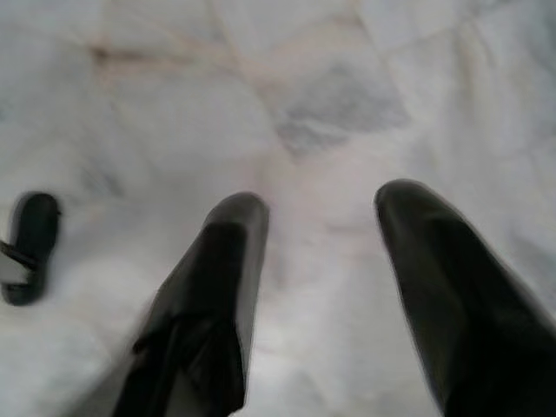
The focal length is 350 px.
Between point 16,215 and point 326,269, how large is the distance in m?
0.54

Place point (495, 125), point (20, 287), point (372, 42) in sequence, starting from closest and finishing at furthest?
point (20, 287), point (372, 42), point (495, 125)

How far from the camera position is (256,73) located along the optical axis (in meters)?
0.65

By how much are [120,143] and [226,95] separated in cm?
20.9

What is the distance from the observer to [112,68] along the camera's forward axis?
63.1 cm

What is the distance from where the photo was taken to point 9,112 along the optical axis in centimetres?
62.0

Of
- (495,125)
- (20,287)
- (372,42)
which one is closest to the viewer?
(20,287)

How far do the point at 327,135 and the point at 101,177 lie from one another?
41.6 cm

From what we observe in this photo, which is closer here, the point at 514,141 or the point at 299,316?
the point at 299,316

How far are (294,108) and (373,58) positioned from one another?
0.18 m

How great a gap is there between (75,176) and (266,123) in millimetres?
355

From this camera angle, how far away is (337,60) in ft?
2.18

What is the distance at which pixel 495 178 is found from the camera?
777 mm

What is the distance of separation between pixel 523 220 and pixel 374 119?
444 millimetres

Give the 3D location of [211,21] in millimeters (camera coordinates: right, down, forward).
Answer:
(-125, -344, 649)

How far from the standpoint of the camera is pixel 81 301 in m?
0.63

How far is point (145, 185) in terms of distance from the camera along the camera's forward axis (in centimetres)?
63.3

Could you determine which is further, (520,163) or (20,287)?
(520,163)

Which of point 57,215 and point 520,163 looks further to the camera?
point 520,163

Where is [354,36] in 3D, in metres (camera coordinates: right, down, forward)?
(0.144, -0.325, 0.671)

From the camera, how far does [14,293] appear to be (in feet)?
1.91

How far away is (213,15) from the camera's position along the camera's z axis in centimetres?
65.0

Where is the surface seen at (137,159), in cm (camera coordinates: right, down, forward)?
(-25.4, -8.6, 63.2)
